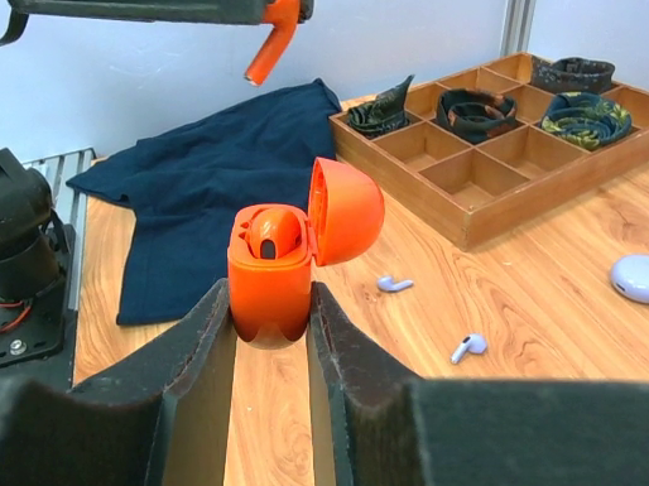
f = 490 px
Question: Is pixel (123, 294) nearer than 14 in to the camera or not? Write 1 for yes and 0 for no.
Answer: 0

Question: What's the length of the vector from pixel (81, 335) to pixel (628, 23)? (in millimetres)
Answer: I'd say 758 mm.

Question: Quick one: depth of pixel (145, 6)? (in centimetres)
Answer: 13.9 cm from the camera.

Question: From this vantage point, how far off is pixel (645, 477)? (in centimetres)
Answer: Roughly 3.2 cm from the viewpoint.

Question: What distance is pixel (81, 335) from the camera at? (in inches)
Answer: It's 17.6 in away.

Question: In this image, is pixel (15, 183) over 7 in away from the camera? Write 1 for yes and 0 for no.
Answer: 1

